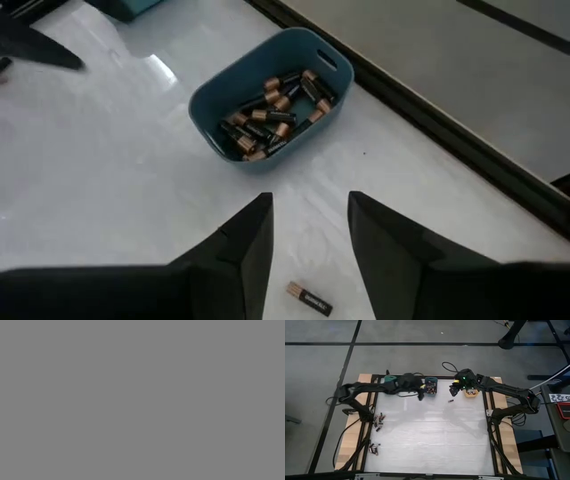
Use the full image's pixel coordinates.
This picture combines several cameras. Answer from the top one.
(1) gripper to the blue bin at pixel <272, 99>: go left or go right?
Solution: left
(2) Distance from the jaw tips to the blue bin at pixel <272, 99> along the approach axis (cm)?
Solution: approx. 23 centimeters
